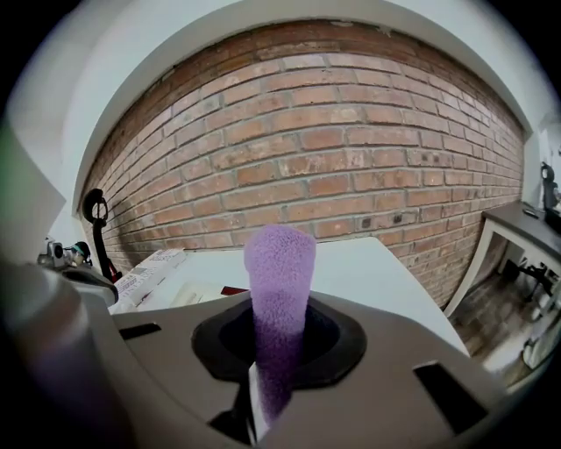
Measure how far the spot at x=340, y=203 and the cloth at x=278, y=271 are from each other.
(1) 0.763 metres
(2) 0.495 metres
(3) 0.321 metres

(3) 0.321 metres

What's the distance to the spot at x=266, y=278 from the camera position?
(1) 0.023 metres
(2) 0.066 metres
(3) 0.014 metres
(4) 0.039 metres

(2) 0.066 metres

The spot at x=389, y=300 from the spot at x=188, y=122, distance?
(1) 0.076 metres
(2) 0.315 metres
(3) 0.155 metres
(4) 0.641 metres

(4) 0.641 metres

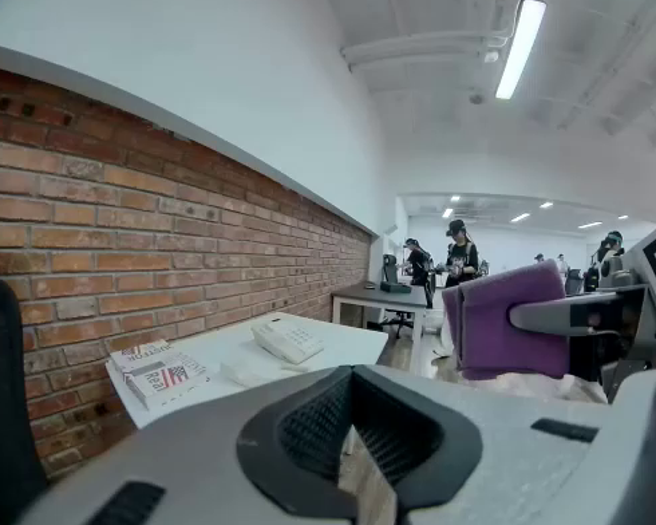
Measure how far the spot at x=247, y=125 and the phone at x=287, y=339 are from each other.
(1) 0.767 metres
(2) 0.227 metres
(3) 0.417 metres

(1) 0.767 metres

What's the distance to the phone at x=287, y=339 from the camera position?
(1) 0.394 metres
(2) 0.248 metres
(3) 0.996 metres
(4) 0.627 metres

(4) 0.627 metres

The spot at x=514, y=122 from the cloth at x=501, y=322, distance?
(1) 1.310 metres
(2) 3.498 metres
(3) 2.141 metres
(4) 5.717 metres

(2) 3.498 metres

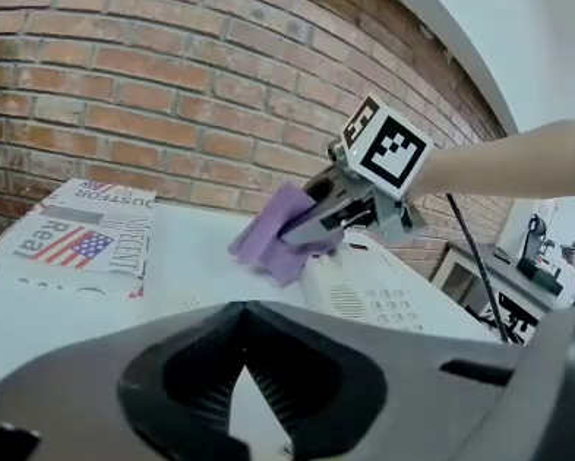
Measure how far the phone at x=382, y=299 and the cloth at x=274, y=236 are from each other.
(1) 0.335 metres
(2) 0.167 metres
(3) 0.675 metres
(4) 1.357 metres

(2) 0.167 metres

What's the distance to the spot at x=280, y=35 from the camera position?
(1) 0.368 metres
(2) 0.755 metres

(1) 0.368 metres

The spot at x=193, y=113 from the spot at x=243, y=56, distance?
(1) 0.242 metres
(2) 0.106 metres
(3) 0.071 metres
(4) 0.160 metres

(4) 0.160 metres

